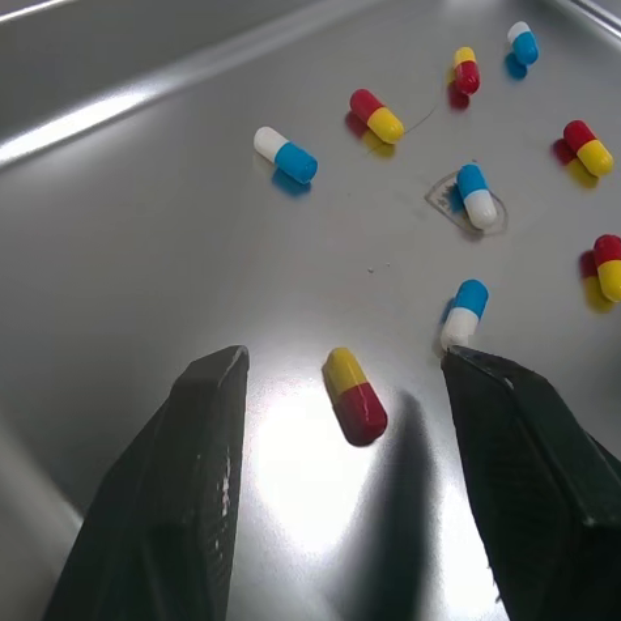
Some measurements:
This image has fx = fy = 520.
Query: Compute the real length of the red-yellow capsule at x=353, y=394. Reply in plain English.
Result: Looks like 21 mm.
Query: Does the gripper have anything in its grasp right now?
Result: No, it isn't holding anything
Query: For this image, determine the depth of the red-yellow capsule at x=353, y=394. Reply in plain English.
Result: 110 mm.
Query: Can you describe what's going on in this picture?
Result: Several two-toned capsules, some red and yellow and others blue and white, are scattered over a shiny grey metallic-looking surface. Two dark gripper fingers reach in from the bottom, open on either side of a red and yellow capsule. Bright light reflects off the surface.
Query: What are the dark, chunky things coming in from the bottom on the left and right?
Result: The gripper's fingers
